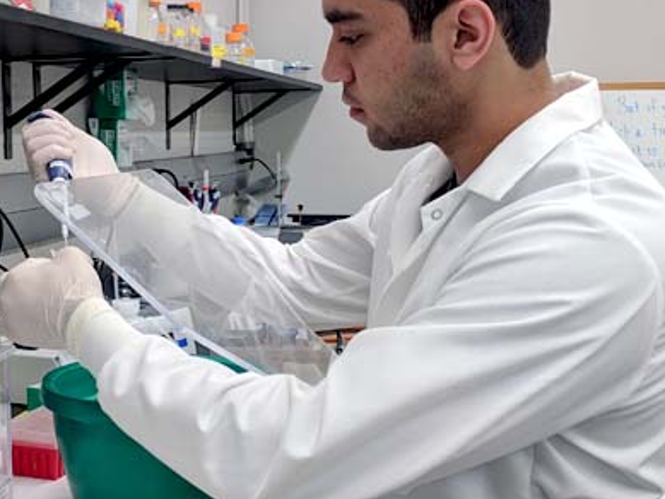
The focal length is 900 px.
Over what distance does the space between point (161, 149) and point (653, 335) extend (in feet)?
6.32

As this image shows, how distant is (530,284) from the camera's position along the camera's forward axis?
899 mm

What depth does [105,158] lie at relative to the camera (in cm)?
134

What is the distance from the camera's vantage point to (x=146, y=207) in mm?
1308

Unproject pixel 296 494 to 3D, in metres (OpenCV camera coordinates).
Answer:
(-0.04, 0.23, 0.86)

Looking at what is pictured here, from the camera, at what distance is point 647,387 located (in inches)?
39.4

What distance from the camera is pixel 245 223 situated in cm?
308

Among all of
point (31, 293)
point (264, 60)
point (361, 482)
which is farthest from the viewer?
point (264, 60)

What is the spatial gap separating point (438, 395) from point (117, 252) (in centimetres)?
47

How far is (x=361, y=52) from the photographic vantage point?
42.2 inches

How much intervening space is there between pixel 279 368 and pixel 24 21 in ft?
1.99

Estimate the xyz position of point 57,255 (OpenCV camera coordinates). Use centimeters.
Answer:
(-35, 1, 112)

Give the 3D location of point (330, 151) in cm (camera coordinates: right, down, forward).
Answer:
(-1, -40, 362)

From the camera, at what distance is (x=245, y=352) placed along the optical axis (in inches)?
42.6

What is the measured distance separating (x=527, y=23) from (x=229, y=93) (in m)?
2.32

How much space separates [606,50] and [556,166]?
258 centimetres

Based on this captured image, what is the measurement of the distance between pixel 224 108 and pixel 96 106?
1.21 m

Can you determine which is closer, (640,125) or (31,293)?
(31,293)

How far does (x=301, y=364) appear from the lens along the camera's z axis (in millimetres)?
1157

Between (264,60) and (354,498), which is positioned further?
(264,60)

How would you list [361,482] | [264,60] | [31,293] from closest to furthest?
[361,482], [31,293], [264,60]

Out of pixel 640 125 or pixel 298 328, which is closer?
pixel 298 328

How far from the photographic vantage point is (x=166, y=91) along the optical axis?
2.66 meters
